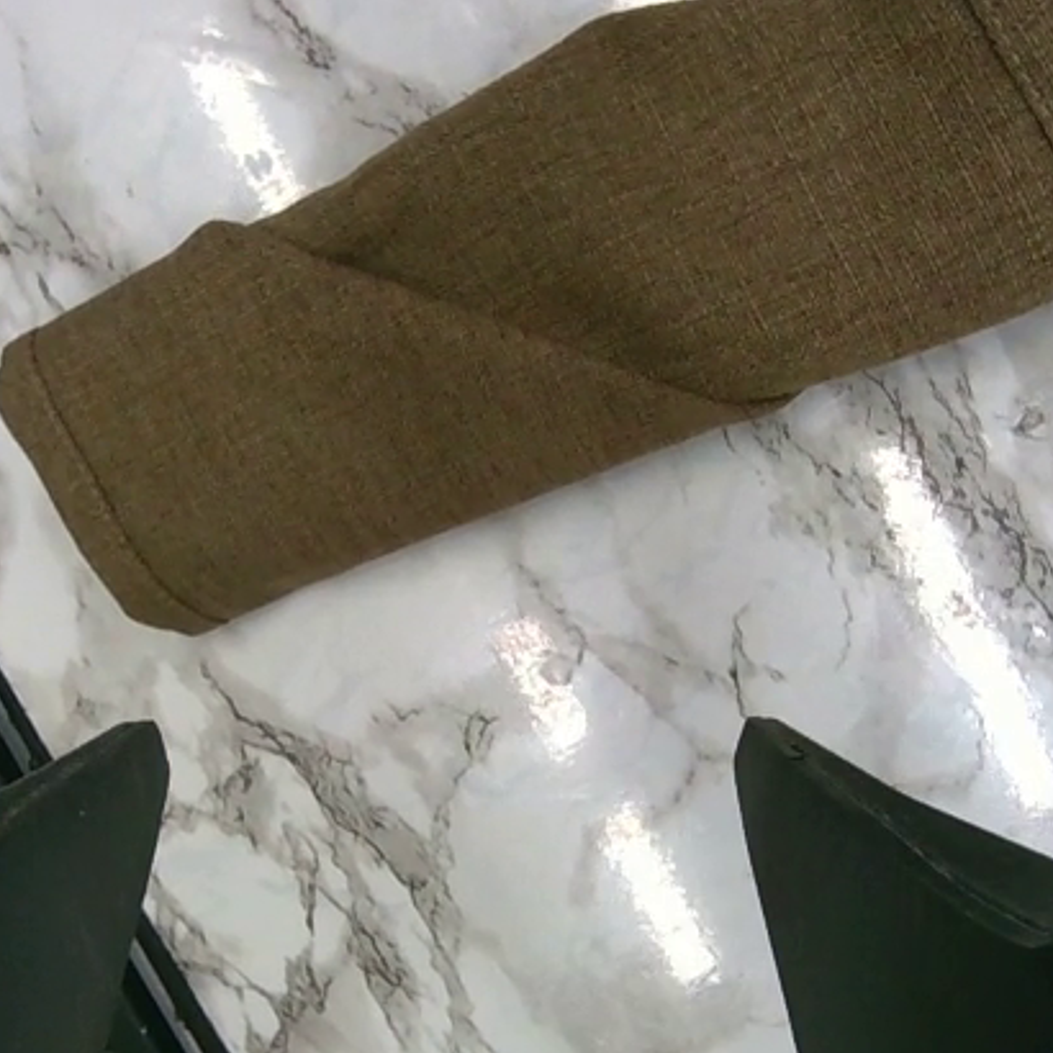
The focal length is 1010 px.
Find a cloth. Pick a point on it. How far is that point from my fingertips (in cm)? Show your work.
Where the fingertips would meet: at (445, 745), depth ≈ 14.9 cm
Cloth: at (740, 196), depth ≈ 19.6 cm
Forward = object depth - fingertip depth = 19.6 - 14.9 = 4.7 cm
Right of the fingertips ≈ 5.6 cm
Down from the fingertips ≈ -10.1 cm
Total distance = √(forward² + right² + down²) = √(4.7² + 5.6² + (-10.1)²) = 12.5 cm
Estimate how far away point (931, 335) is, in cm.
19.7
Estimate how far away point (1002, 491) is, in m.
0.228
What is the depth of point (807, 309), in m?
0.197
